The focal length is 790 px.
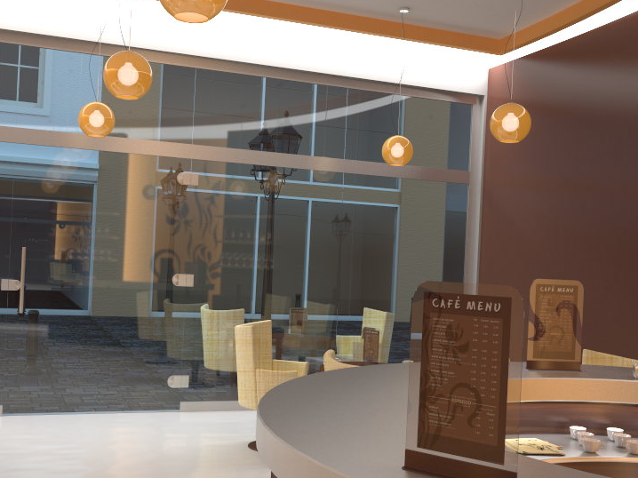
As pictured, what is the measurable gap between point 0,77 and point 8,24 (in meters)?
0.48

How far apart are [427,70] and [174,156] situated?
296cm

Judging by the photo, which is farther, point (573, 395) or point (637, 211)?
point (637, 211)

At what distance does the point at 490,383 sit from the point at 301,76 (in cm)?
689

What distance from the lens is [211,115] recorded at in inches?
309

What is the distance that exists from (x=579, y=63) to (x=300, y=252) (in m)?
3.26

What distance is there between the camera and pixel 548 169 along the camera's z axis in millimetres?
7854

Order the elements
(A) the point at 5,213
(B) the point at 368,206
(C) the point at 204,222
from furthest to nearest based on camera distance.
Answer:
(B) the point at 368,206, (C) the point at 204,222, (A) the point at 5,213

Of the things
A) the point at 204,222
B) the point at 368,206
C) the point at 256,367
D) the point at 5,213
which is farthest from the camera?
the point at 368,206

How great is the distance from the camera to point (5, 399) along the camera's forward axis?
7.11 m

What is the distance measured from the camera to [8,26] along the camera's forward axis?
7075 mm

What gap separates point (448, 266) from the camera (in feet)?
29.0

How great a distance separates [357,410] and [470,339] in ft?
2.63

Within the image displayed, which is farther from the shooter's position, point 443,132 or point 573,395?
point 443,132

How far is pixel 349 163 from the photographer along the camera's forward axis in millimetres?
8400

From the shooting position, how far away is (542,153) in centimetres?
796

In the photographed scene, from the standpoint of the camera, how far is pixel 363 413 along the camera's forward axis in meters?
2.33

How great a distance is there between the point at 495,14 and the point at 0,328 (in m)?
5.51

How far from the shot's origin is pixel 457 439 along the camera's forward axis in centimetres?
167

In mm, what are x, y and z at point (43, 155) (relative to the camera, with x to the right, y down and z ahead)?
(-2546, -769, 7258)

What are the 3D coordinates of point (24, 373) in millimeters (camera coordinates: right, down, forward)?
(-2713, 1239, 7170)

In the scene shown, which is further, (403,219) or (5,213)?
(403,219)

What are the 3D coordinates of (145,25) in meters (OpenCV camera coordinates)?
(-1.66, -2.04, 7.53)
